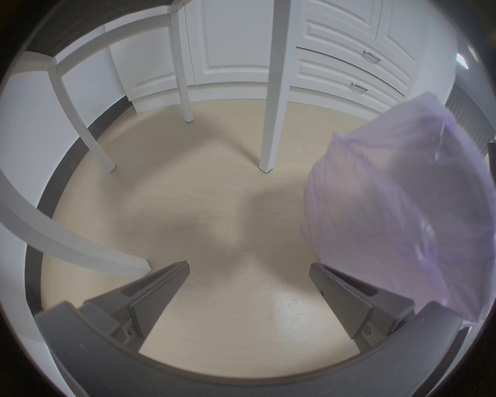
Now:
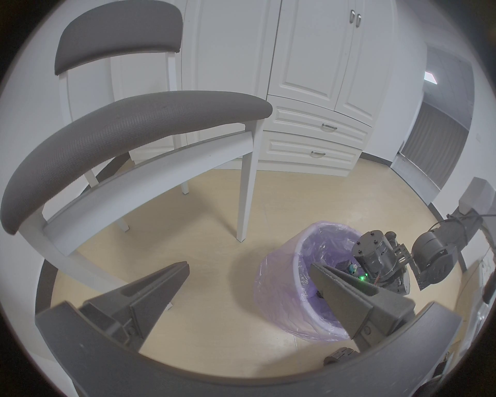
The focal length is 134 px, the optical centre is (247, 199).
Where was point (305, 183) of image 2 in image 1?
[344, 121]
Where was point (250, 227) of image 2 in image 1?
[279, 155]
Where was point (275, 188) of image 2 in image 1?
[309, 118]
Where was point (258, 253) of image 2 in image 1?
[294, 190]
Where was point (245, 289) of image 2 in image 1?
[273, 245]
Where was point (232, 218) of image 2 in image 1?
[253, 143]
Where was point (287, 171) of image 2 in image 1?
[321, 106]
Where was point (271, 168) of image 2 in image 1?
[301, 100]
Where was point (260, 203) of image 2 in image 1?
[291, 131]
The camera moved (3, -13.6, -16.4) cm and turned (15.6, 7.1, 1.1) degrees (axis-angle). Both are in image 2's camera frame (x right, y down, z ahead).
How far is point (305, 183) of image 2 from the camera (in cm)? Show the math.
In image 1: (344, 121)
Lens distortion: too large to triangulate
Estimated depth ≈ 81.4 cm
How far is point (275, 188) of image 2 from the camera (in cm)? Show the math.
In image 1: (309, 118)
Lens distortion: too large to triangulate
Estimated depth ≈ 74.6 cm
